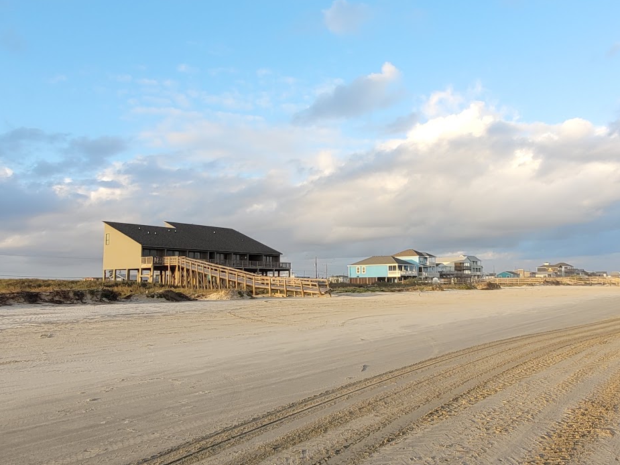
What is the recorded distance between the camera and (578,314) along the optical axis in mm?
21986

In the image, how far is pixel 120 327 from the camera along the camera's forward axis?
55.3 feet

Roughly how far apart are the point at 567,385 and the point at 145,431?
5933 millimetres

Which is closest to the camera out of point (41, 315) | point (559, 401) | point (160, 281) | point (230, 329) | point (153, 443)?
point (153, 443)

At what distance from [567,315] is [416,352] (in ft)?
44.5

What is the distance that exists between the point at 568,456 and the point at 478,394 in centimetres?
252

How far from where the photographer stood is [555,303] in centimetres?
3089

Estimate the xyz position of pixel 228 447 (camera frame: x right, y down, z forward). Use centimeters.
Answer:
(-75, 209, 521)

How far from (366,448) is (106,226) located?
5594 cm

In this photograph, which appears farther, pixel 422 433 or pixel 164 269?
pixel 164 269

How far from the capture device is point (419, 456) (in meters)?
4.79

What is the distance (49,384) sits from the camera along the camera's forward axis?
28.0 ft

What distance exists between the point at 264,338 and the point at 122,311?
10.4 meters

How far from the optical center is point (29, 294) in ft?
88.3

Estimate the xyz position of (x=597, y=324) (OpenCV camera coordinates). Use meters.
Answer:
(10.07, 3.26, 17.25)

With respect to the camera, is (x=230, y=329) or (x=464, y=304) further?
(x=464, y=304)

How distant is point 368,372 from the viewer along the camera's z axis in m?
9.07

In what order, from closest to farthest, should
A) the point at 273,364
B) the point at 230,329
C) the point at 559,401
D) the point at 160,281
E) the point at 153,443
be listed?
the point at 153,443 < the point at 559,401 < the point at 273,364 < the point at 230,329 < the point at 160,281

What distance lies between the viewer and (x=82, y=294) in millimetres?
28940

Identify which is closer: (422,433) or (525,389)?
(422,433)

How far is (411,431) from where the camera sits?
557 cm

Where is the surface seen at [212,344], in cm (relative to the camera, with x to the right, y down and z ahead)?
(-228, 274, 1313)

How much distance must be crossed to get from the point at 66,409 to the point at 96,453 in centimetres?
206
